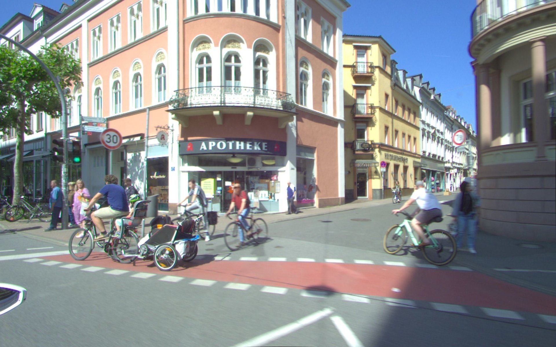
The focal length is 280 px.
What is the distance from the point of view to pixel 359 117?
24.7 metres

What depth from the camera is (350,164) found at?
24881 millimetres

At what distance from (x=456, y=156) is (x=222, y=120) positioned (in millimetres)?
51814

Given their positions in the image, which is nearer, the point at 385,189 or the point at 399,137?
the point at 385,189

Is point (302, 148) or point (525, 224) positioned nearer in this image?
point (525, 224)

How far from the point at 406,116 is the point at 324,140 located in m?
16.8

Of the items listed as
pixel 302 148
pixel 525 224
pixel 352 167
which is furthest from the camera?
pixel 352 167

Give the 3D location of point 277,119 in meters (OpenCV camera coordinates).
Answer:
(-0.02, -3.01, 15.06)

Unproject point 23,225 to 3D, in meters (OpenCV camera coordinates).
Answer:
(-9.83, 1.74, 10.94)

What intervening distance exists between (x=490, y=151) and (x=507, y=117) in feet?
6.20

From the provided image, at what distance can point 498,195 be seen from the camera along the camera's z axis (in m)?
8.25

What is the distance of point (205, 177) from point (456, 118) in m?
53.7

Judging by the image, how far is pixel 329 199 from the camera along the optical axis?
18.5m

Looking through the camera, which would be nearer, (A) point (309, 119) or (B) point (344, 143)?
(A) point (309, 119)

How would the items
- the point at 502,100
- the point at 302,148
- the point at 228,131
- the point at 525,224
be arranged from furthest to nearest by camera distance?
the point at 302,148
the point at 228,131
the point at 502,100
the point at 525,224

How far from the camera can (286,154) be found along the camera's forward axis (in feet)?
50.9

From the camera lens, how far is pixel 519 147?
25.6 feet

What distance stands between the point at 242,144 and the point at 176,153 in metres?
3.60

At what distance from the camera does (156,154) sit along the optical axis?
52.0ft

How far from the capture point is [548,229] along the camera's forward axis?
7.24m

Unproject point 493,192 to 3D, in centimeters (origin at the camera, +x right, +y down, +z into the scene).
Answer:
(638, 38, 843)

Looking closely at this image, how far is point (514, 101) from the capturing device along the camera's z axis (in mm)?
9175

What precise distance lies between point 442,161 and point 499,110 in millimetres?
36674
